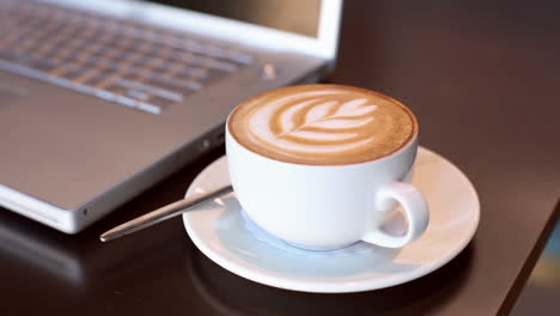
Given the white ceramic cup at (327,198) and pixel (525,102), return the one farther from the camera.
pixel (525,102)

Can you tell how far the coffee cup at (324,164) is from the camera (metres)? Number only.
0.568

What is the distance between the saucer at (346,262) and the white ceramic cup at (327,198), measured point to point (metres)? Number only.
0.042

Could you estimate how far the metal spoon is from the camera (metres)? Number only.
0.632

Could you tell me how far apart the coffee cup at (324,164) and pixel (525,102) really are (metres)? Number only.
0.289

